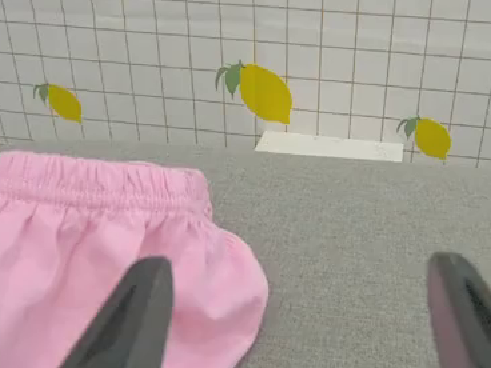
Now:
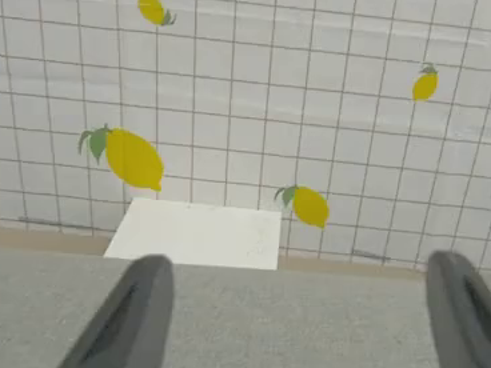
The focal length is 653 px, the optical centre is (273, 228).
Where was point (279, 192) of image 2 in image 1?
[401, 124]
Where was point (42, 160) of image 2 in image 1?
[182, 95]
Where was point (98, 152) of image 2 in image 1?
[232, 87]
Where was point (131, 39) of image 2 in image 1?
out of view
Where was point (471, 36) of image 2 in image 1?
out of view
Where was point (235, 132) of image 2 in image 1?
[360, 64]
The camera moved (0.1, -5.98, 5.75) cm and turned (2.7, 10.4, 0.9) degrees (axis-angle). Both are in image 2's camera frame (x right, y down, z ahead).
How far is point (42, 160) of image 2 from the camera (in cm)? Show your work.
Same point in image 1: (182, 95)
Lens distortion: small
Without the rotation = (182, 95) rotated by (-2.7, -10.4, -0.9) degrees = (56, 124)
Shift in y = 124 - 160 = -36 px
Pixels from centre = 124 - 228 = -104 px
Depth = (focal length × move down - pixels from centre × move ahead) / shift = (653 × (-5.98) - (-104) × 5.75) / (-36) = (-3904.94 - (-598)) / (-36) = -3306.94 / (-36) = 91.9 cm
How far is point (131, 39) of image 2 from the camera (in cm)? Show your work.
Same point in image 1: out of view, so can't triangulate
Estimated depth ≈ 82.8 cm
